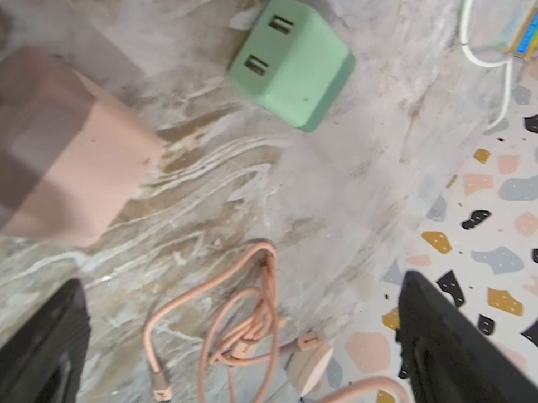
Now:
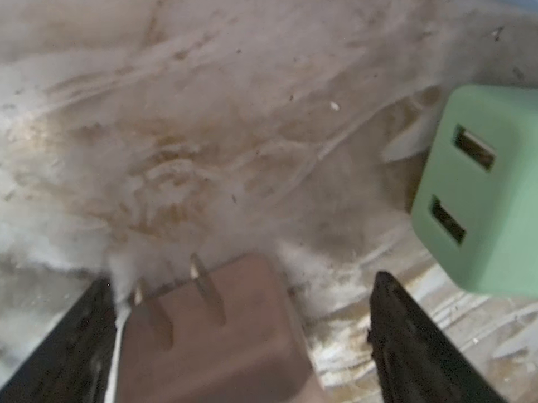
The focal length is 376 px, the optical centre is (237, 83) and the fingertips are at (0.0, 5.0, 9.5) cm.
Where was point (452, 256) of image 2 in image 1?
[256, 82]
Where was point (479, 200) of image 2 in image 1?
[280, 49]
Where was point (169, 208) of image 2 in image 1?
out of view
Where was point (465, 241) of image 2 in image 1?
[266, 73]
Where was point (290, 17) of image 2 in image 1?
out of view
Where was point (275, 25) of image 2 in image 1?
out of view
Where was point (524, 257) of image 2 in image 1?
[289, 86]
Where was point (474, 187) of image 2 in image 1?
[278, 43]
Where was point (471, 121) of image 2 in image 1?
[282, 11]
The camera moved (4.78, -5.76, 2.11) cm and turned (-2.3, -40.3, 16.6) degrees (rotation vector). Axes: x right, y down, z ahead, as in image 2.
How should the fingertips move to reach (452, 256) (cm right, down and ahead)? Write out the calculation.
In image 1: (256, 82)
Lens distortion: small
With the camera's turn undone = (256, 82) rotated by (2.3, 40.3, -16.6) degrees = (580, 7)
Parallax in y = 7 − 256 = -249 px
Pixels from centre = 7 − 83 = -76 px
Depth = (focal length × move down − pixels from centre × move ahead) / parallax = (376 × (-5.76) − (-76) × 2.11) / (-249) = (-2165.76 − (-160.36)) / (-249) = -2005.4 / (-249) = 8.1 cm
Right of the camera ≈ 4.6 cm
Down from the camera ≈ 3.5 cm
From the fingertips = (right, down, depth) − fingertips = (4.6, 3.5, 8.1) − (0.0, 5.0, 9.5) = (4.6, -1.5, -1.4) cm
Between the fingers? no
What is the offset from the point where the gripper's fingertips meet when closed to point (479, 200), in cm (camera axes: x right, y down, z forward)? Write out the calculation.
In image 1: (280, 49)
Lens distortion: small
With the camera's turn undone = (280, 49) rotated by (2.3, 40.3, -16.6) degrees = (610, -51)
Parallax in y = -51 − 200 = -251 px
Pixels from centre = -51 − 83 = -134 px
Depth = (focal length × move down − pixels from centre × move ahead) / parallax = (376 × (-5.76) − (-134) × 2.11) / (-251) = (-2165.76 − (-282.74)) / (-251) = -1883.02 / (-251) = 7.5 cm
Right of the camera ≈ 4.9 cm
Down from the camera ≈ 2.2 cm
From the fingertips = (right, down, depth) − fingertips = (4.9, 2.2, 7.5) − (0.0, 5.0, 9.5) = (4.9, -2.8, -2.0) cm
Between the fingers? no
